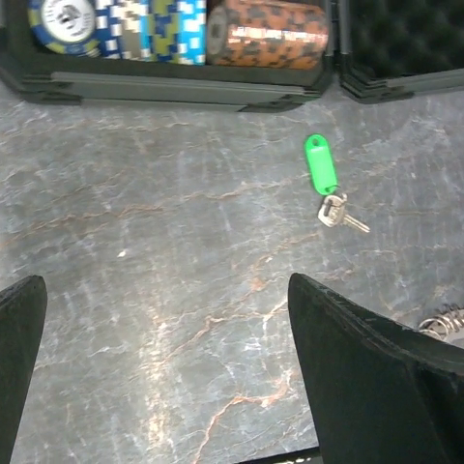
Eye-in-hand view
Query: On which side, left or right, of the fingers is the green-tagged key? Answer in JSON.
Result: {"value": "right"}
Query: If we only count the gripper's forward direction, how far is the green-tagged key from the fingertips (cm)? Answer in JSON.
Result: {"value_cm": 18.1}
